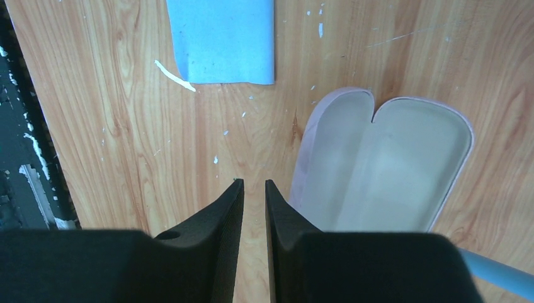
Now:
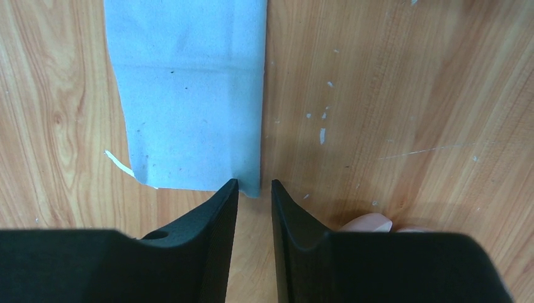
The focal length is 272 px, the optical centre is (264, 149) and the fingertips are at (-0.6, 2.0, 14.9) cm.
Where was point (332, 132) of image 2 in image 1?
[328, 26]
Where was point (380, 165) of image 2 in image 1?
[370, 52]
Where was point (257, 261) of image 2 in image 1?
[277, 156]
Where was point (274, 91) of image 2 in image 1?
out of view
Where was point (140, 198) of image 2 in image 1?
[181, 101]
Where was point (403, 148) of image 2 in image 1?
[386, 34]
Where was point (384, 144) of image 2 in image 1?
[370, 32]
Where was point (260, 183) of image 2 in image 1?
[275, 74]
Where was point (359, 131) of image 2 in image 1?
[349, 23]
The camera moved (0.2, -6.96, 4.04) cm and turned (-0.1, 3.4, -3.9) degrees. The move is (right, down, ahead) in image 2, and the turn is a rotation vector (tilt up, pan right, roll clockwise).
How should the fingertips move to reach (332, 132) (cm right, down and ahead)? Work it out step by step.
In image 1: (328, 26)
Lens distortion: small
With the camera's turn undone = (328, 26) rotated by (0.1, -3.4, 3.9) degrees = (319, 31)
Shift in y = 31 - 132 = -101 px
Pixels from centre = 31 - 149 = -118 px
Depth = (focal length * move down - pixels from centre * move ahead) / shift = (272 * (-6.96) - (-118) * 4.04) / (-101) = (-1893.12 - (-476.72)) / (-101) = -1416.4 / (-101) = 14.0 cm
Right of the camera = (x - centre x) * depth / focal length = (332 - 264) * 14.0 / 272 = 3.5 cm
Down from the camera = (y - centre y) * depth / focal length = (132 - 149) * 14.0 / 272 = -0.9 cm
From the fingertips = (right, down, depth) - fingertips = (3.5, -0.9, 14.0) - (-0.6, 2.0, 14.9) = (4.1, -2.9, -0.9) cm
Would the fingertips close on that exact spot? no
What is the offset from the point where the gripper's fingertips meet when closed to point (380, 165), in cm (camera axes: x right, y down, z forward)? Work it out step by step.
In image 1: (370, 52)
Lens distortion: small
With the camera's turn undone = (370, 52) rotated by (0.1, -3.4, 3.9) degrees = (358, 60)
Shift in y = 60 - 165 = -105 px
Pixels from centre = 60 - 149 = -89 px
Depth = (focal length * move down - pixels from centre * move ahead) / shift = (272 * (-6.96) - (-89) * 4.04) / (-105) = (-1893.12 - (-359.56)) / (-105) = -1533.56 / (-105) = 14.6 cm
Right of the camera = (x - centre x) * depth / focal length = (380 - 264) * 14.6 / 272 = 6.2 cm
Down from the camera = (y - centre y) * depth / focal length = (165 - 149) * 14.6 / 272 = 0.9 cm
From the fingertips = (right, down, depth) - fingertips = (6.2, 0.9, 14.6) - (-0.6, 2.0, 14.9) = (6.8, -1.1, -0.3) cm
Would the fingertips close on that exact spot? no
